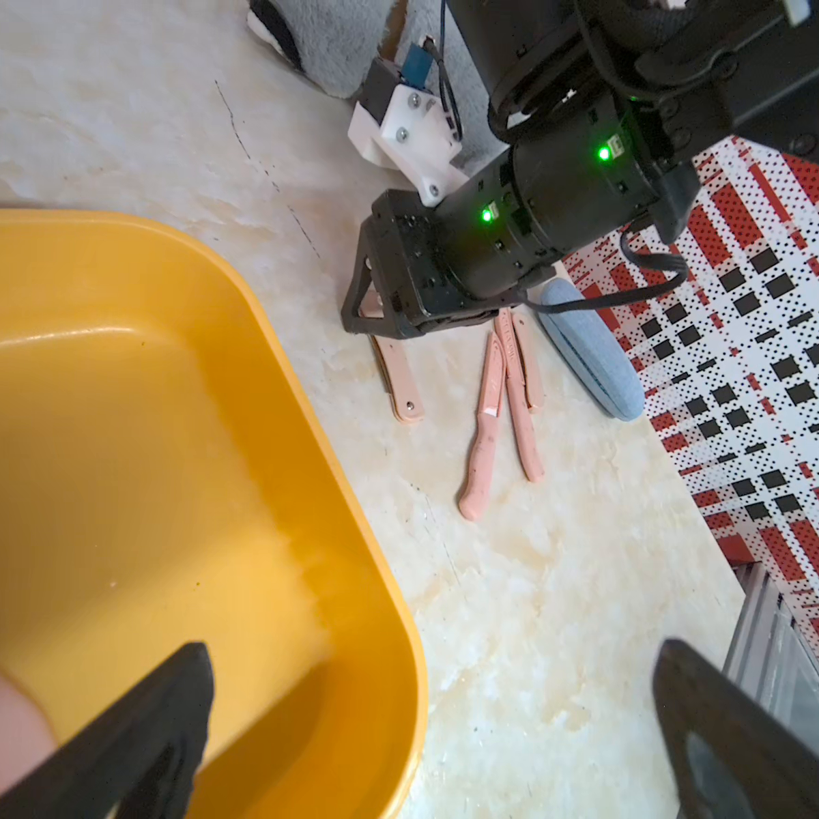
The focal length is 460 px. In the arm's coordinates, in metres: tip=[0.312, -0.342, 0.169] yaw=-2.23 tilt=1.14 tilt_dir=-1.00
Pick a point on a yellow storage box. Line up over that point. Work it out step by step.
Yellow storage box: pixel (52, 234)
Where the gripper would land: (223, 690)
Gap right in the image ≈ -0.113 m
Gap up in the image ≈ 0.139 m
Image right, in the arm's axes = (cos(yaw), sin(yaw)) = (cos(-2.23), sin(-2.23)) = (-0.612, -0.790)
Image up, in the arm's axes = (-sin(yaw), cos(yaw)) = (0.790, -0.612)
Move = gap right · image right + gap up · image up = -0.113 · (-0.612, -0.790) + 0.139 · (0.790, -0.612) = (0.179, 0.004) m
Goal = tip + move = (0.312, -0.342) + (0.179, 0.004) = (0.491, -0.338) m
Distance to move = √(0.179² + 0.004²) = 0.179 m
Lined up already (within 0.02 m)? 0.179 ≥ 0.02, so no
